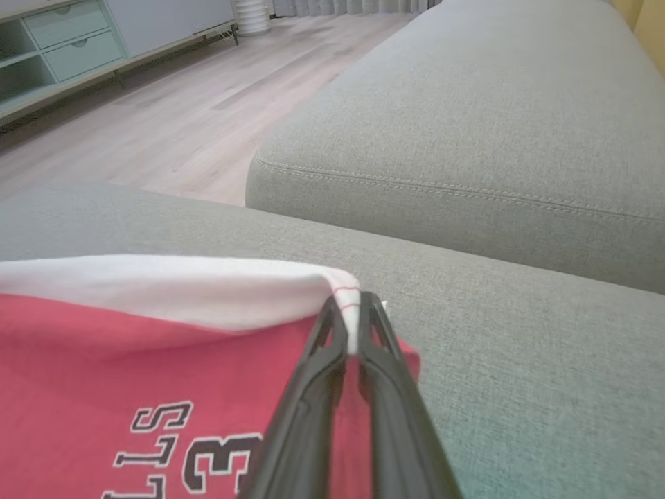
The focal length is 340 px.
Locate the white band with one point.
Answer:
(132, 285)

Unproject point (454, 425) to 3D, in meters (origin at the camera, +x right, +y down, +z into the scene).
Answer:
(0.050, 0.073, 0.134)

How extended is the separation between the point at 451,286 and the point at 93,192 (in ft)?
1.259

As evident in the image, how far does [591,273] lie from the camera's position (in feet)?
1.020

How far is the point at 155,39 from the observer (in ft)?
7.197

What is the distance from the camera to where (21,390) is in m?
0.144

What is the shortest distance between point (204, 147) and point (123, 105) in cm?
93.1

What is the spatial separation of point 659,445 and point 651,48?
0.950 m

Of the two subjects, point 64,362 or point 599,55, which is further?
point 599,55

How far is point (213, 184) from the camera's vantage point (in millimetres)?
1141

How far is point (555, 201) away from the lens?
0.318 metres

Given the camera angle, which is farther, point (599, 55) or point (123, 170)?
point (123, 170)

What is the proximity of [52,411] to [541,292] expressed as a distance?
0.250 meters

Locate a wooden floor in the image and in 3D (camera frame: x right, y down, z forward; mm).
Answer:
(167,132), at (-719, -510, 1557)

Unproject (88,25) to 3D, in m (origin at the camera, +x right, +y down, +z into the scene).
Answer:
(-1.260, -1.158, 1.846)

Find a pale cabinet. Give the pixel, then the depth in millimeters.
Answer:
(9, 62), 1602 millimeters

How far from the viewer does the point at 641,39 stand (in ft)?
2.587

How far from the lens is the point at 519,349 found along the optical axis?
0.160m

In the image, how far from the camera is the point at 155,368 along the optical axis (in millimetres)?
140
